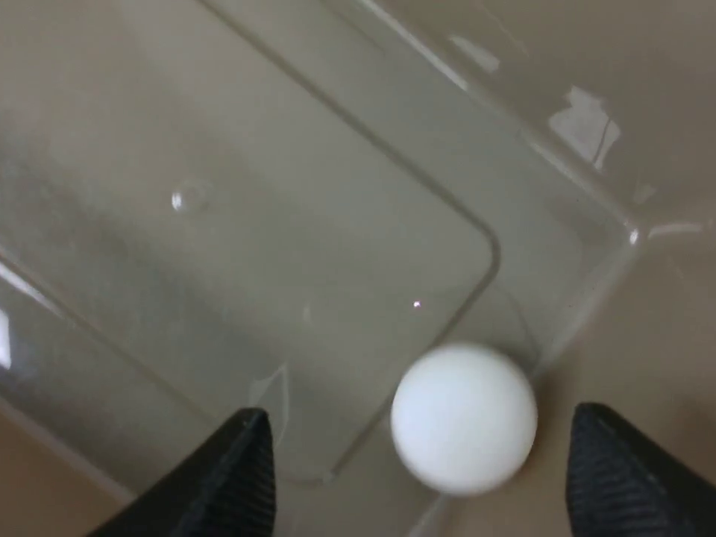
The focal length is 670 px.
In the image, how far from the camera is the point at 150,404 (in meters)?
0.202

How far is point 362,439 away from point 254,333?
46 millimetres

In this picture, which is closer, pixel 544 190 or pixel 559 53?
pixel 559 53

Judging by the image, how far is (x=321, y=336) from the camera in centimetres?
20.6

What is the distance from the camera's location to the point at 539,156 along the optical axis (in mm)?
214

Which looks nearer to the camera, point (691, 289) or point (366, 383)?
point (691, 289)

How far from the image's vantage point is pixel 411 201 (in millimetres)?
211

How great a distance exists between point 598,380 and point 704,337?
32 mm

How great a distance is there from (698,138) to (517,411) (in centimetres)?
8.7

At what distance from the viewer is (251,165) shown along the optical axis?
0.209m

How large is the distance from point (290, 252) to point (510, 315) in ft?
0.233

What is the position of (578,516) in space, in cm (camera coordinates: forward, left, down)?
(11.0, -3.7, 4.1)

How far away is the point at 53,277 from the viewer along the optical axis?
20.3 centimetres

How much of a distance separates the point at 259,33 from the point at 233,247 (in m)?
0.066

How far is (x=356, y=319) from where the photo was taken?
0.678 ft

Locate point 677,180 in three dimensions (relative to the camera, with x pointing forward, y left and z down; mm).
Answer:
(194, -93, -26)

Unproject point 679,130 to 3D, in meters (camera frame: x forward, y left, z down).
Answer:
(0.180, -0.087, -0.037)

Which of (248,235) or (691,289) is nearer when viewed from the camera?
(691,289)

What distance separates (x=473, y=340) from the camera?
8.21 inches

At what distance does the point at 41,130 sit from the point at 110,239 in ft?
0.122

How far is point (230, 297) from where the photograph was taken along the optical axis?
0.674 ft
